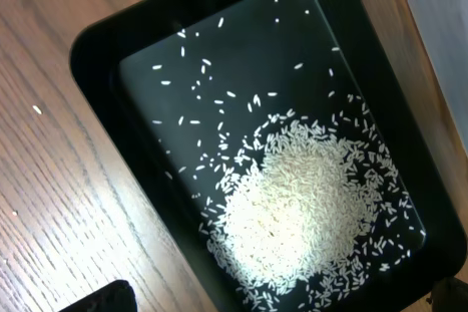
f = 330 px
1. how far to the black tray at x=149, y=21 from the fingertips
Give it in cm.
It measures 19.7 centimetres.
